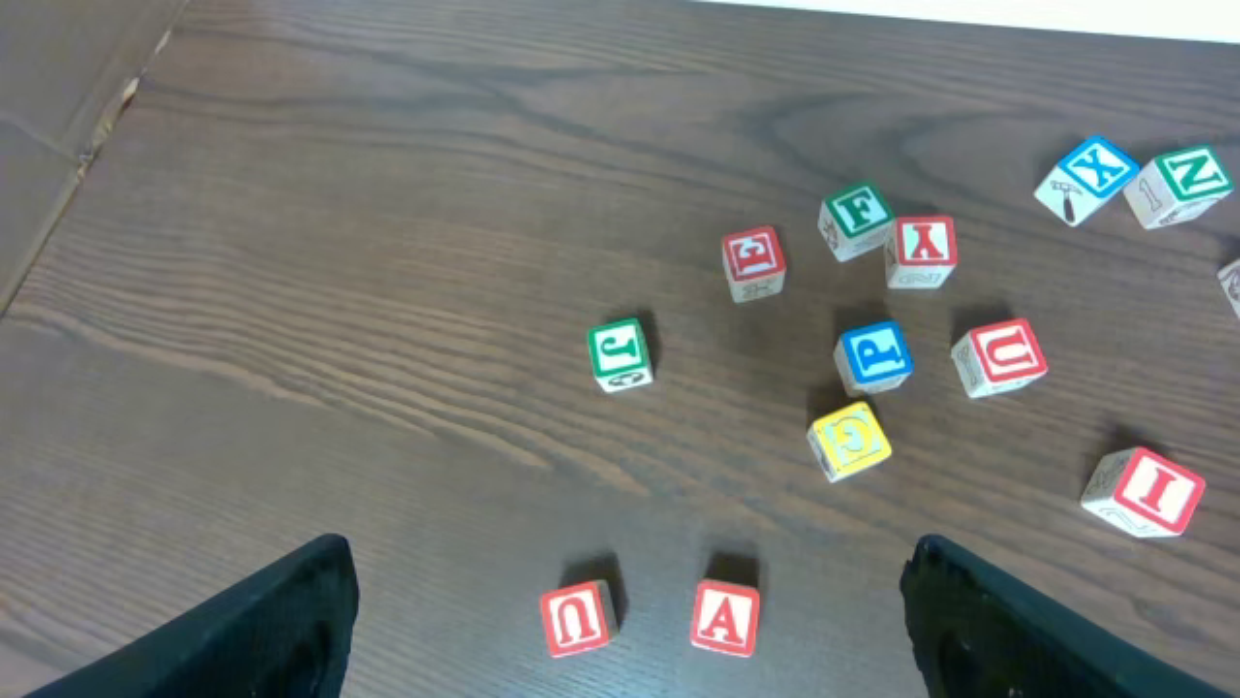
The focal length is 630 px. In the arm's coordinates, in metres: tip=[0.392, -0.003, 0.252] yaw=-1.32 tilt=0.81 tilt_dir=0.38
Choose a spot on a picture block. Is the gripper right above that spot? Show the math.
Picture block: at (756, 268)
Where the gripper would land: (689, 573)
Error right in the picture ≈ 0.044 m
Error up in the picture ≈ 0.162 m
Picture right, in the arm's axes = (cos(yaw), sin(yaw)) = (cos(-1.32), sin(-1.32)) = (0.248, -0.969)
Picture up, in the arm's axes = (-sin(yaw), cos(yaw)) = (0.969, 0.248)
Move = error right × picture right + error up × picture up = 0.044 × (0.248, -0.969) + 0.162 × (0.969, 0.248) = (0.168, -0.002) m
Target = tip + move = (0.392, -0.003) + (0.168, -0.002) = (0.560, -0.005) m
Distance to move = √(0.168² + (-0.002)²) = 0.168 m
Lined up (within 0.02 m)? 0.168 ≥ 0.02, so no
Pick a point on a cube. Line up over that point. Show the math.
Cube: at (1182, 183)
Where the gripper would land: (689, 573)
Error right in the picture ≈ 0.268 m
Error up in the picture ≈ 0.196 m
Picture right, in the arm's axes = (cos(yaw), sin(yaw)) = (cos(-1.32), sin(-1.32)) = (0.248, -0.969)
Picture up, in the arm's axes = (-sin(yaw), cos(yaw)) = (0.969, 0.248)
Move = error right × picture right + error up × picture up = 0.268 × (0.248, -0.969) + 0.196 × (0.969, 0.248) = (0.256, -0.211) m
Target = tip + move = (0.392, -0.003) + (0.256, -0.211) = (0.648, -0.214) m
Distance to move = √(0.256² + (-0.211)²) = 0.332 m
Already lined up (within 0.02 m)? 0.332 ≥ 0.02, so no
